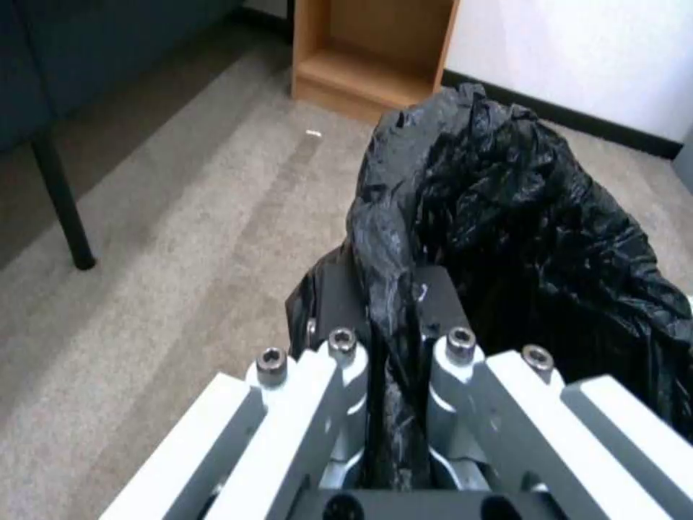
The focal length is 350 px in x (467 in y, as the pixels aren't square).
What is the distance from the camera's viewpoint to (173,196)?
2.259 feet

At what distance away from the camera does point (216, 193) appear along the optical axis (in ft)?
2.338

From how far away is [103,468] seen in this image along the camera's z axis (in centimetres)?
40.0

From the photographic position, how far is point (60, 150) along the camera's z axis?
0.722 m

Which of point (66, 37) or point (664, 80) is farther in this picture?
point (664, 80)

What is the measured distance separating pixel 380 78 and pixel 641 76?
0.831 m

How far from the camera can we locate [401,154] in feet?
0.450

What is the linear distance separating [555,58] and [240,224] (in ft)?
3.560

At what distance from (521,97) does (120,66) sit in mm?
1166

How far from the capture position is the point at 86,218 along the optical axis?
62.2cm

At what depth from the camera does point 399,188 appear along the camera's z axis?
5.03 inches

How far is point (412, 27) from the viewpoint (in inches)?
44.54

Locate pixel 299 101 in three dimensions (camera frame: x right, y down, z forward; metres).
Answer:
(-0.132, -0.336, 1.003)

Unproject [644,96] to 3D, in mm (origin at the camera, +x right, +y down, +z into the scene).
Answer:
(953, -390, 1119)

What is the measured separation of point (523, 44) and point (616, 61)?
27.9 centimetres

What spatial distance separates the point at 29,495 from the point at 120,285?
9.27 inches

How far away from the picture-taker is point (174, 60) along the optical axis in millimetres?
1053

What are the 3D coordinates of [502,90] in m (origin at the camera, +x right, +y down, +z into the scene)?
(0.540, -0.435, 1.210)

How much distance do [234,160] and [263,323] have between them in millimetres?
363

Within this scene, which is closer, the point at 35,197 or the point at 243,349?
the point at 243,349

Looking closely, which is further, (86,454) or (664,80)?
(664,80)

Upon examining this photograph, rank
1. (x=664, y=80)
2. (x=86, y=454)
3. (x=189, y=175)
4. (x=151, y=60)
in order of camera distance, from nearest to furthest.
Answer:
(x=86, y=454), (x=151, y=60), (x=189, y=175), (x=664, y=80)

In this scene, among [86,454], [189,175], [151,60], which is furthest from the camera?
[189,175]
